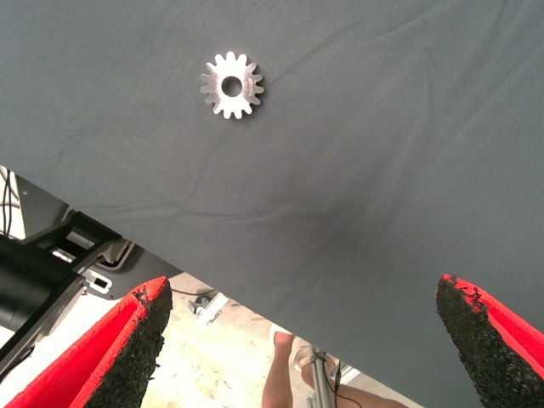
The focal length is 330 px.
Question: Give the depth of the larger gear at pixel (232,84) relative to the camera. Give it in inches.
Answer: 11in

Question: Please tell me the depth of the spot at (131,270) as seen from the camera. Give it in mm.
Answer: 960mm

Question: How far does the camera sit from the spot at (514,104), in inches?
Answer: 11in

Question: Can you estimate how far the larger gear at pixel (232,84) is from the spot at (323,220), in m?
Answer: 0.16m

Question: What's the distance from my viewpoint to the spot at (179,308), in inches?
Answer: 54in

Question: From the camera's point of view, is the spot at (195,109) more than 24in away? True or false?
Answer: false

